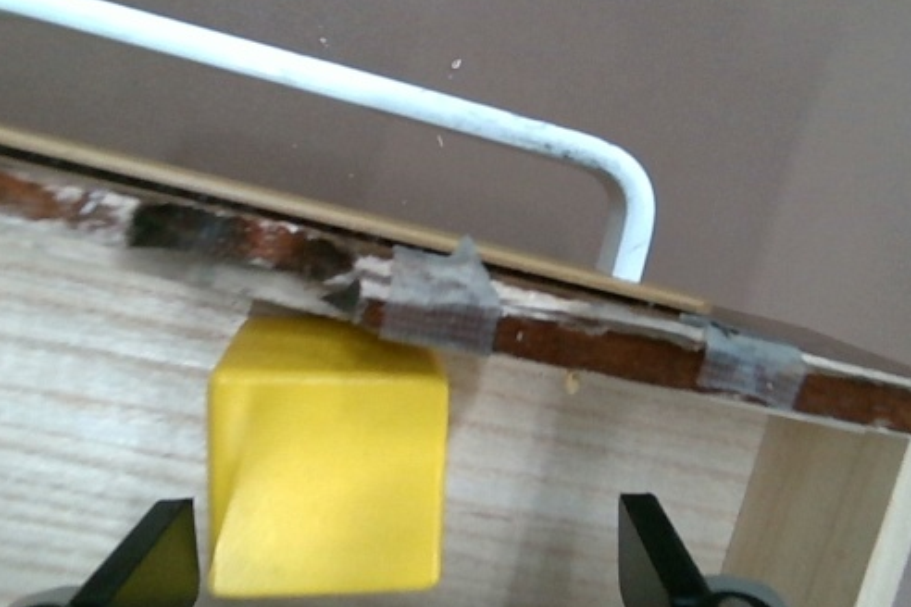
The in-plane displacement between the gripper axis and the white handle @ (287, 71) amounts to 0.025 meters to the left and 0.098 meters up.
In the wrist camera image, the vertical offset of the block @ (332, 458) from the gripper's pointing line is 0.021 meters up.
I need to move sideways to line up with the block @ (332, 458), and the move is 0.014 meters to the left.
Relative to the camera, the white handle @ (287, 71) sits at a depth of 0.151 meters.
